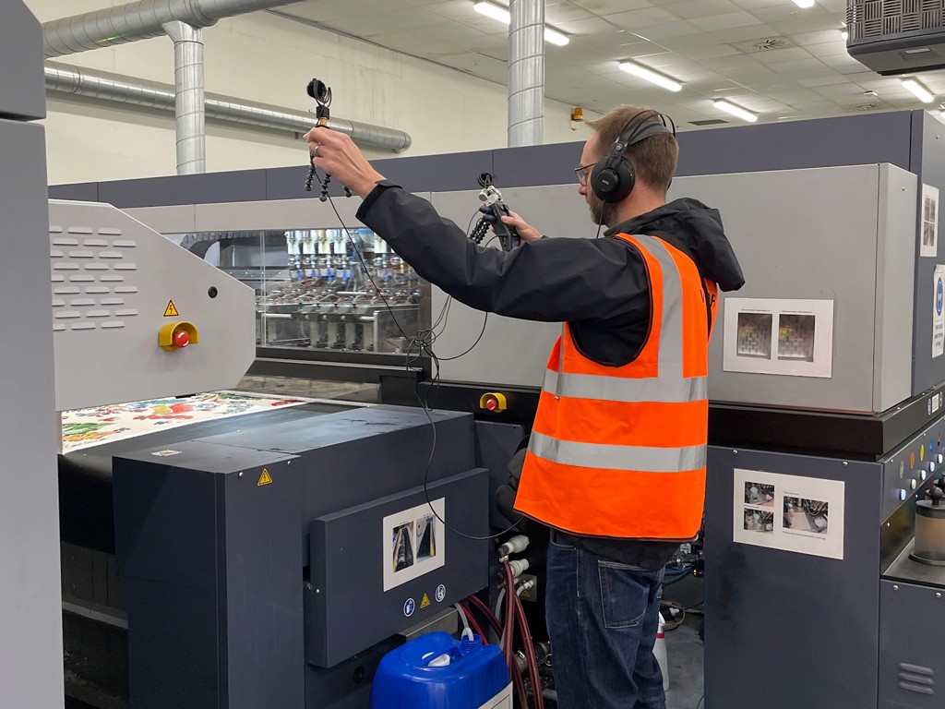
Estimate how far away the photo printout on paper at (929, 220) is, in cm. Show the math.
Edges: (930, 185), (928, 257)
True size ≈ 18.5 cm
Size in pixels = √((930 - 928)² + (257 - 185)²) = 72 px
Focal length ≈ 840 px
Depth = focal length × true size / size in pixels = 840 × 18.5 / 72 = 215.8 cm
